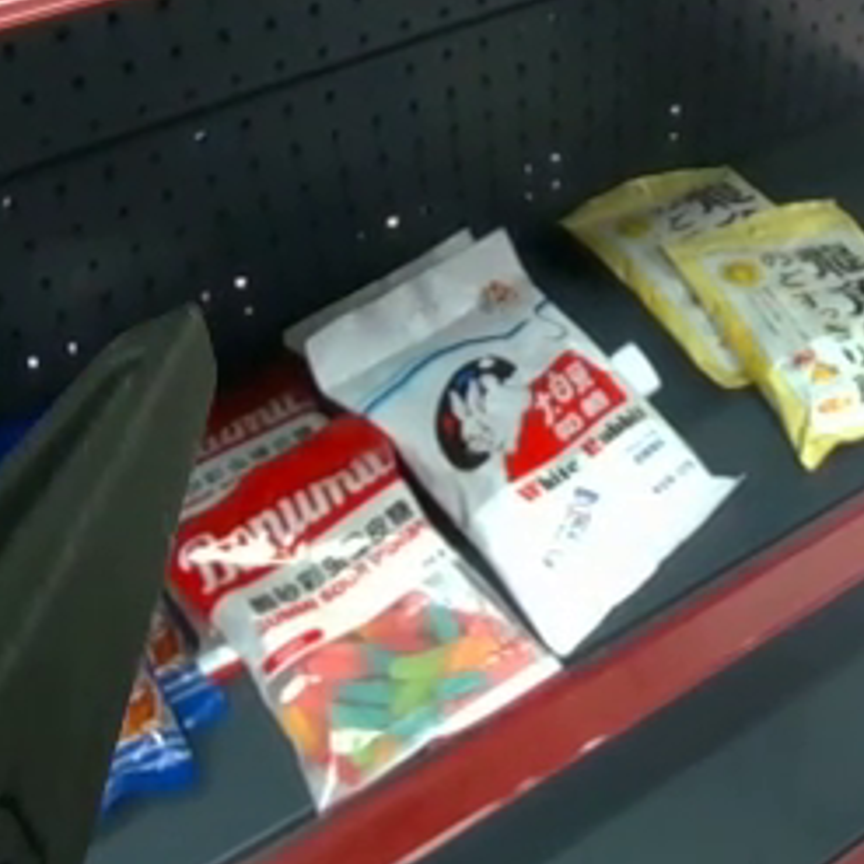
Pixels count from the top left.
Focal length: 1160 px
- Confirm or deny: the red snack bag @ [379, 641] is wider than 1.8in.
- Yes
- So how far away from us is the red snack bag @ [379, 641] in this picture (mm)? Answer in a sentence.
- Measured from the camera, the red snack bag @ [379, 641] is 531mm away.
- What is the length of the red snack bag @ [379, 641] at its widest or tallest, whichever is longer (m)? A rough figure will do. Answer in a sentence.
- The span of the red snack bag @ [379, 641] along its longest direction is 0.16m.
